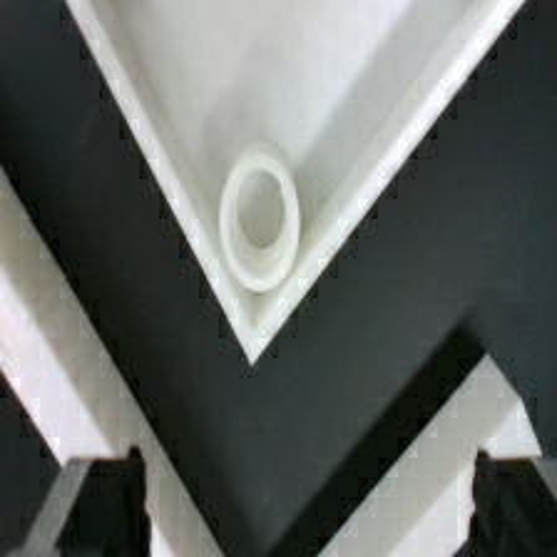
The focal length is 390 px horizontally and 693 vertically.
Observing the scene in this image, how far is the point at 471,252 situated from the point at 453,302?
0.63 inches

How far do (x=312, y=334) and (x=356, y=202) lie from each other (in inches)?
2.20

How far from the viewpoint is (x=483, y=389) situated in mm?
190

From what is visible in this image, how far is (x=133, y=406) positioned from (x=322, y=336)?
9.3cm

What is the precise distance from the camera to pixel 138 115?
148 millimetres

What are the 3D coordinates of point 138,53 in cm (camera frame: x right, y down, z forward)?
(-6.2, -5.3, 17.0)

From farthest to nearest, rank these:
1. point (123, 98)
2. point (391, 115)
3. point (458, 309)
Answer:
1. point (458, 309)
2. point (391, 115)
3. point (123, 98)

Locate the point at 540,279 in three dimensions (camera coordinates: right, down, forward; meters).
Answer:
(0.130, 0.002, 0.198)

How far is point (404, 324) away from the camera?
0.199 metres

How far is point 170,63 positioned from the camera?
171 millimetres

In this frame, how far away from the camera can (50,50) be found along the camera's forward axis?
0.559ft

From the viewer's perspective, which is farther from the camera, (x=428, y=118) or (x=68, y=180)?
(x=68, y=180)

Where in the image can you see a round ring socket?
[259, 212]

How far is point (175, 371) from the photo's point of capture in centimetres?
19.8

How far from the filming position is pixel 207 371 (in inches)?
7.81

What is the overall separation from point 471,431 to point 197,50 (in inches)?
6.20

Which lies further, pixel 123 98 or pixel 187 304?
pixel 187 304

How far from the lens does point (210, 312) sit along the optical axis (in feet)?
0.634
